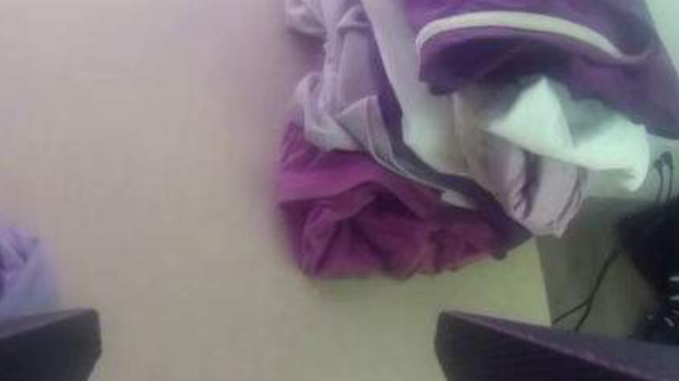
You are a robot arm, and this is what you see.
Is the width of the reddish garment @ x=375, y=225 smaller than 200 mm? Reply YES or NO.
YES.
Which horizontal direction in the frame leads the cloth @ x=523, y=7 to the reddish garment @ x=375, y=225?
left
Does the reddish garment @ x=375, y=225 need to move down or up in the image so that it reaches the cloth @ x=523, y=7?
up
